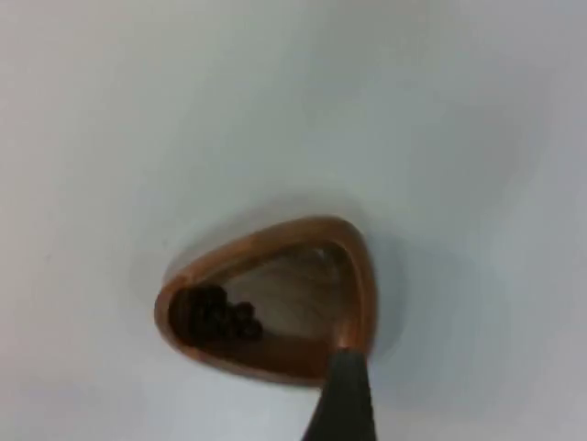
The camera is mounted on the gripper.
> the camera and the spot at (395,41) more than 13 inches apart?
Options: No | Yes
No
> What distance is the spot at (149,251) from the camera at?
Options: 5.8 inches | 10.1 inches
10.1 inches
> Estimate how far the spot at (79,319) lies from the spot at (149,251) in the physical scene.
Options: 5.1 inches | 1.8 inches | 3.6 inches | 2.5 inches
1.8 inches
> I'd like the distance from the camera to the spot at (286,231).
Options: 19.7 inches | 2.2 inches | 9.5 inches | 4.5 inches
9.5 inches
> How far back from the lens is the spot at (481,192)?
Options: 10.2 inches | 1.4 inches | 2.6 inches | 5.2 inches
10.2 inches
> Say how far the spot at (286,231) is from the spot at (395,41).
Options: 3.8 inches | 1.8 inches
3.8 inches
> How far does the spot at (79,319) lie from the point of view of this shot?
Options: 16.3 inches | 10.2 inches | 3.9 inches | 6.3 inches
10.2 inches
